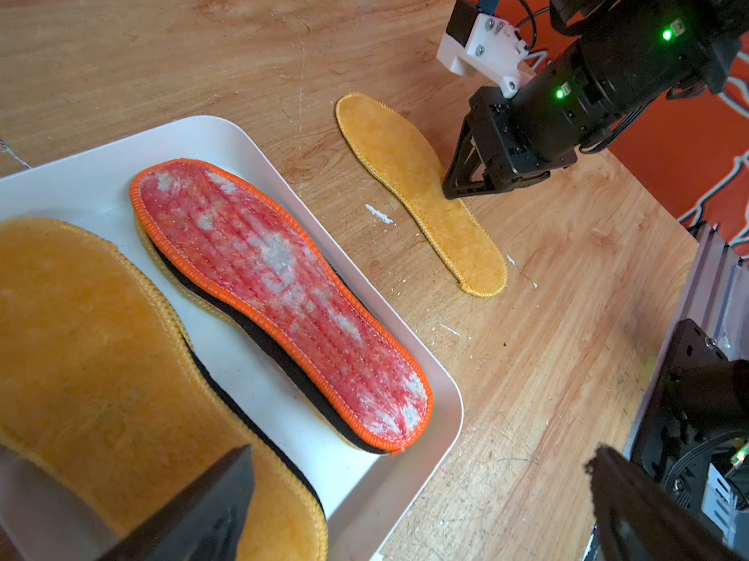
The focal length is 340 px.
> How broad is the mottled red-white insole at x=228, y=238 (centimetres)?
~6 centimetres.
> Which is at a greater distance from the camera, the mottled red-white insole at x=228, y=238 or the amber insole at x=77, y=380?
The mottled red-white insole.
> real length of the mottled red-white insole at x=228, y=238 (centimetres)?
~23 centimetres.
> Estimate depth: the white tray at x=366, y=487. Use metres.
~0.21 metres.
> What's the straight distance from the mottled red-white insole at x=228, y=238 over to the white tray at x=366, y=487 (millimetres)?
~174 millimetres.
